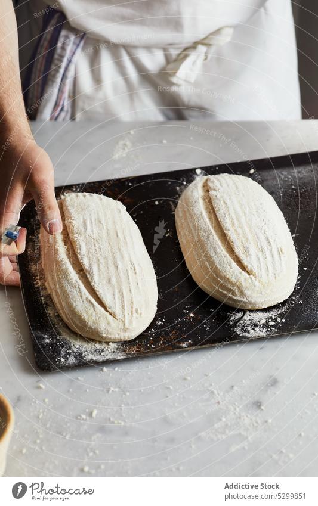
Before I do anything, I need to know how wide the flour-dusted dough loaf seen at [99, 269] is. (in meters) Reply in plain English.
The flour-dusted dough loaf seen at [99, 269] is approximately 0.14 m in width.
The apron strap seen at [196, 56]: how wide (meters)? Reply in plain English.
The apron strap seen at [196, 56] measures 0.03 m across.
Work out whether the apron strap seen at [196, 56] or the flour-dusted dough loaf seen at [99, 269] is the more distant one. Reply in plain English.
Checking the apron strap seen at [196, 56] against the flour-dusted dough loaf seen at [99, 269], the farther from the camera turns out to be the apron strap.
